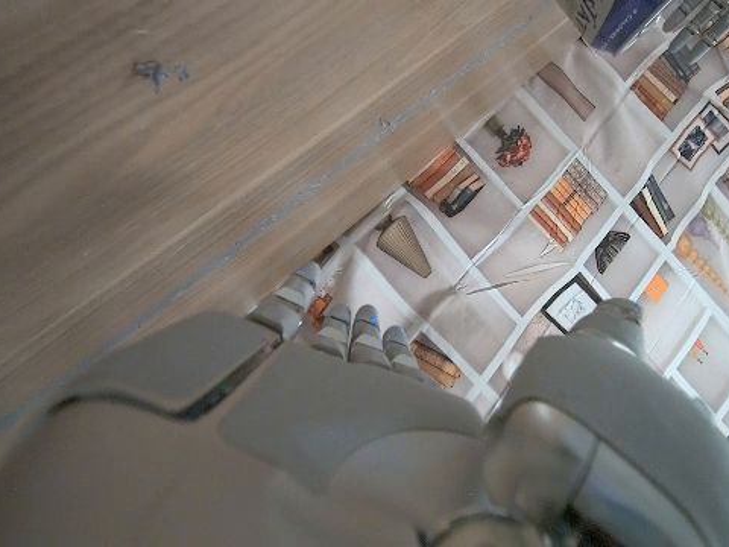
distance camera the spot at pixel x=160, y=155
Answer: I'd say 206 mm.
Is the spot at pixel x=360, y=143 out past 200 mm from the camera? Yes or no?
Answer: Yes
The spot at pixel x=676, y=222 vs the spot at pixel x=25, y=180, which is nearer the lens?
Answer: It looks like the spot at pixel x=25, y=180 is nearer.
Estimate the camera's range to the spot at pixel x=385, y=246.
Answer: 644 mm from the camera.
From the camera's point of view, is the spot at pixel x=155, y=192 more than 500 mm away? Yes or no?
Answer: No
